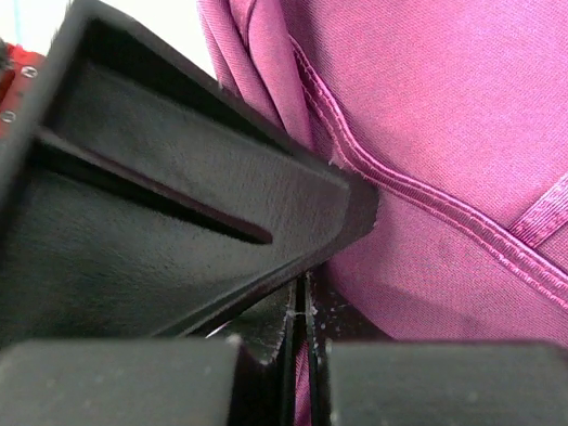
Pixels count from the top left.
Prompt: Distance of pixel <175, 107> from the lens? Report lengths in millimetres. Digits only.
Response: 81

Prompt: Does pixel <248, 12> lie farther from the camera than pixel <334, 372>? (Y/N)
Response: Y.

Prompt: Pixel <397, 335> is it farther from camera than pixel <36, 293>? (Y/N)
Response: Y.

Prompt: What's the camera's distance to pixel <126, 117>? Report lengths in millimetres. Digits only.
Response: 77

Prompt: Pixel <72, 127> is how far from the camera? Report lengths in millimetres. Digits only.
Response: 73

